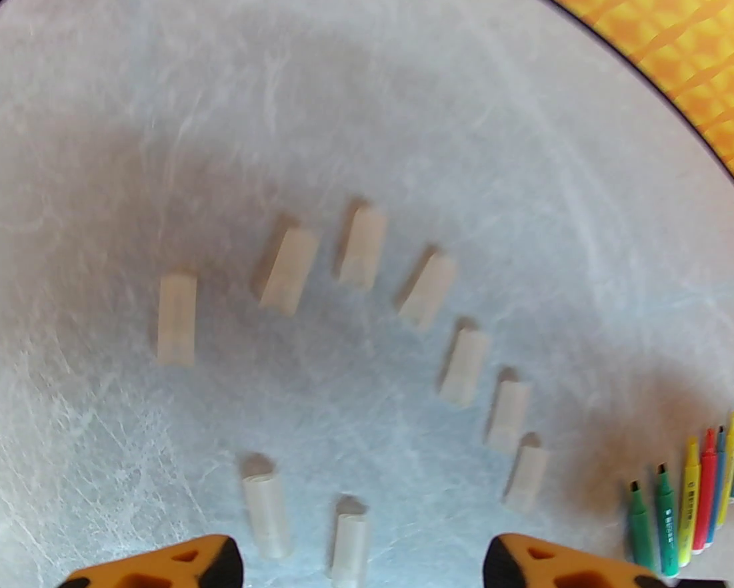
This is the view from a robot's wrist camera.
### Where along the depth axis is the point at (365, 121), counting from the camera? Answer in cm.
22.6 centimetres

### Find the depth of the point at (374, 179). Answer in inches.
8.7 inches

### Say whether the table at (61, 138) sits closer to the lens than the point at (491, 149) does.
yes

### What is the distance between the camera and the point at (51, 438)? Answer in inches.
5.7 inches

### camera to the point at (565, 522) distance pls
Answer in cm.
22.6 centimetres

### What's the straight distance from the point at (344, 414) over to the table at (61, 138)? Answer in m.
0.192 metres

